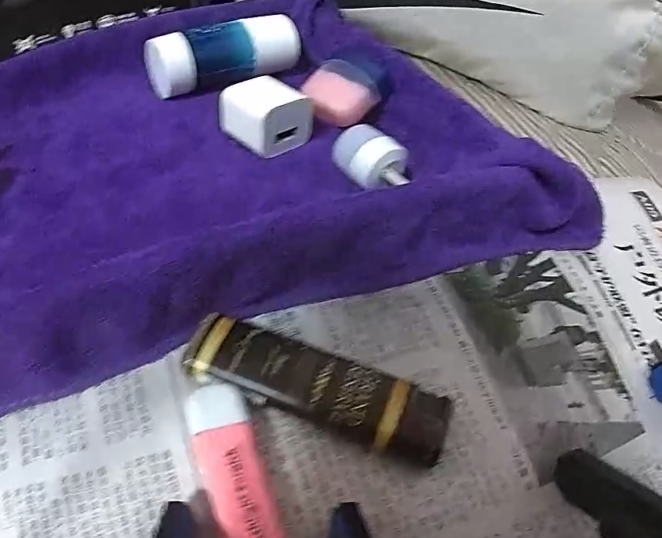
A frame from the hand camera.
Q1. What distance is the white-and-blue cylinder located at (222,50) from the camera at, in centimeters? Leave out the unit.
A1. 22.5

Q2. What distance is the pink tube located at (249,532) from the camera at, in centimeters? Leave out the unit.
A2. 10.1

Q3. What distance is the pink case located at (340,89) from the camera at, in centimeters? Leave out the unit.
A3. 21.4

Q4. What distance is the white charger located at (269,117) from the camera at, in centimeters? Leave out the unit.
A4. 18.8

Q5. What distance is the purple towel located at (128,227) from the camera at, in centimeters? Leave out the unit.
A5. 16.9

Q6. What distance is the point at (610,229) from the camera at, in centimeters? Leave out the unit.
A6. 20.7

